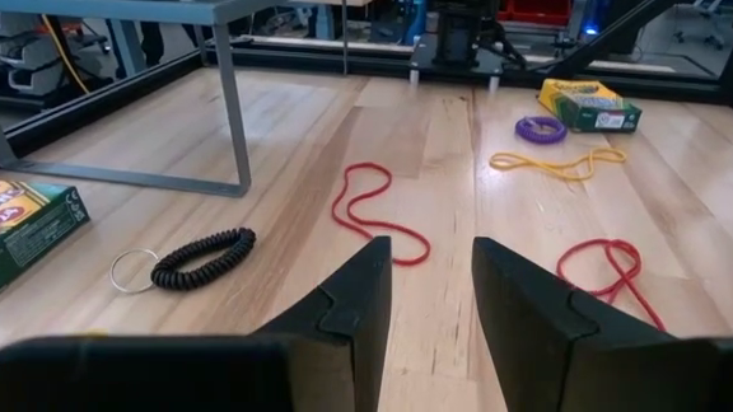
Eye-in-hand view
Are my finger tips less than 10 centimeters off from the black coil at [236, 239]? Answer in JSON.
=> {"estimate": false}
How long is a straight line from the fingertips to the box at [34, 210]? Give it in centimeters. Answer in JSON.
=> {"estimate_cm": 26.1}
